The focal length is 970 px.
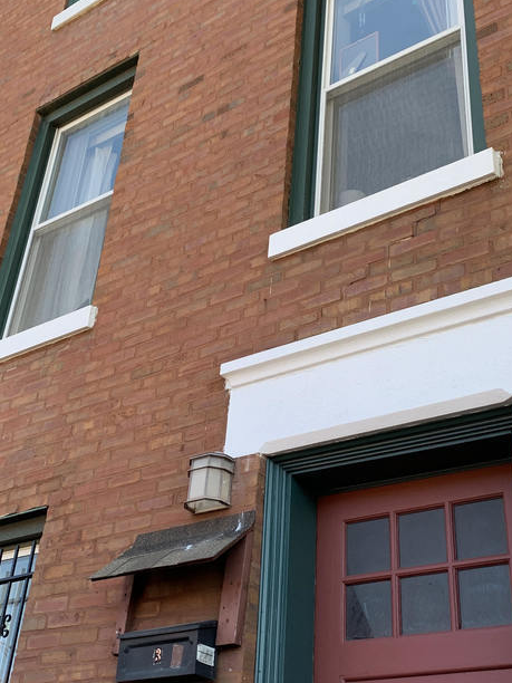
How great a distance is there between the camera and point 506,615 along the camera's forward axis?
365 cm

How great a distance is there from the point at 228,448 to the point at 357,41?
2.68 meters

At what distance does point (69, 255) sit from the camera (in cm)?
651

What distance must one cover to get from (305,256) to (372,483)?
1.19m

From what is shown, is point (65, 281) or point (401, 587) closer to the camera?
point (401, 587)

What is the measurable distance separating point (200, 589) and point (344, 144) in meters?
2.57

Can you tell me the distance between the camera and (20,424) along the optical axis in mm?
5567

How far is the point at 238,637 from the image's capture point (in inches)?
153

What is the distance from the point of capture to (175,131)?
600 cm

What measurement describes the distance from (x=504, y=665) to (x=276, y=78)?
3.48 metres

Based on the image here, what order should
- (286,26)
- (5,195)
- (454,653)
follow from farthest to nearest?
1. (5,195)
2. (286,26)
3. (454,653)

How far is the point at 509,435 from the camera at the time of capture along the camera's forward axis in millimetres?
3797

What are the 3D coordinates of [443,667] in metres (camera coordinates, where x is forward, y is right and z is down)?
(3.67, 0.70, 1.22)

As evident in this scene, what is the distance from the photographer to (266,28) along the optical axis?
5.90 meters

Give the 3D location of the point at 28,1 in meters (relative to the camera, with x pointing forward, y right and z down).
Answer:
(8.46, -1.99, -2.97)

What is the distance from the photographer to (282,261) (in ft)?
15.9

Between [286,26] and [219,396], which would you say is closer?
[219,396]

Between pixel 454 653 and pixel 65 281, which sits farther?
pixel 65 281

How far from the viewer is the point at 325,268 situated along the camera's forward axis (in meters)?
4.64

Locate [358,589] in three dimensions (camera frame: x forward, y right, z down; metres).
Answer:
(4.09, 0.43, 1.04)

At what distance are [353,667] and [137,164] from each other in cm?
344

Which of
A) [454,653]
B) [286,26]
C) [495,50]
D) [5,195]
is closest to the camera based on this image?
[454,653]

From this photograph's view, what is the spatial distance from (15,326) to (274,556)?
3065 millimetres
